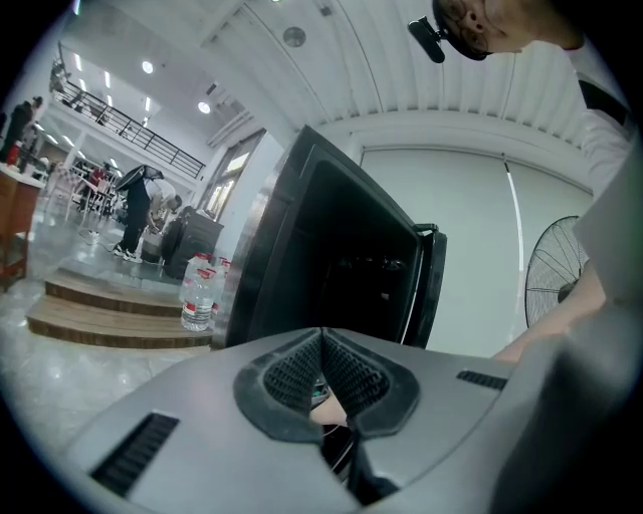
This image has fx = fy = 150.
The z-distance from the camera to the spot at x=410, y=291 is 0.3 meters.
The z-distance from the camera to the spot at x=224, y=222 is 2.8 meters.
The z-distance from the camera to the spot at x=447, y=191 is 1.3 meters.
The z-distance from the camera to the spot at x=196, y=174 is 5.1 meters.
